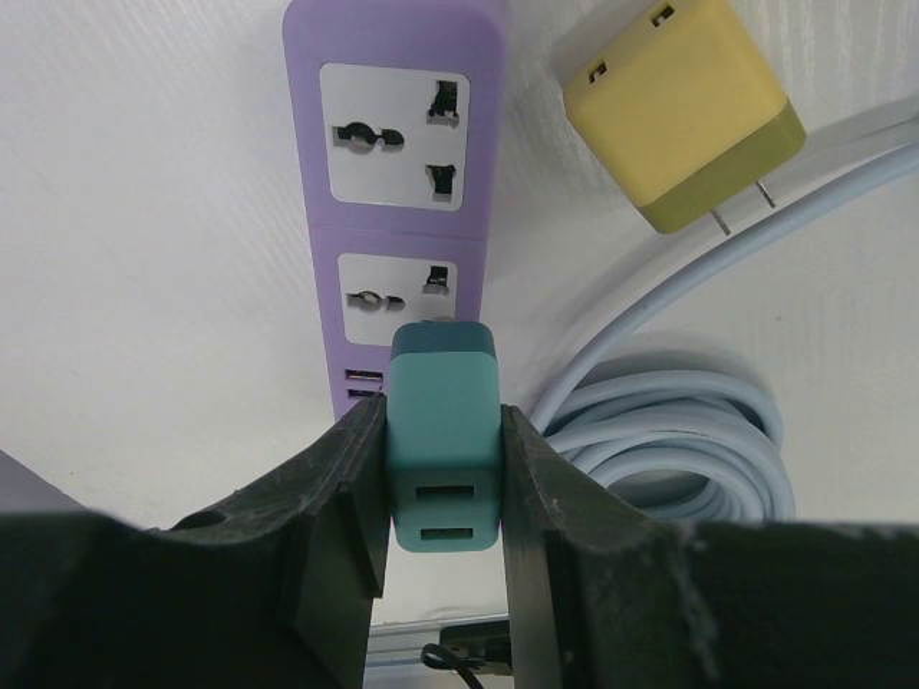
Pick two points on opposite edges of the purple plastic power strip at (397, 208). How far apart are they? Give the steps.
True size ≈ 4.8 cm
Opposite edges: (308, 208), (490, 208)
Size in pixels = 490 - 308 = 182 px
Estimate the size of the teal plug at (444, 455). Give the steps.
True size ≈ 5.6 cm
Opposite edges: (444, 323), (444, 551)
Size in pixels = 551 - 323 = 228 px
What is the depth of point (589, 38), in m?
0.143
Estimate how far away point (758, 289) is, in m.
0.191
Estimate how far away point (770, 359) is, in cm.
21.3
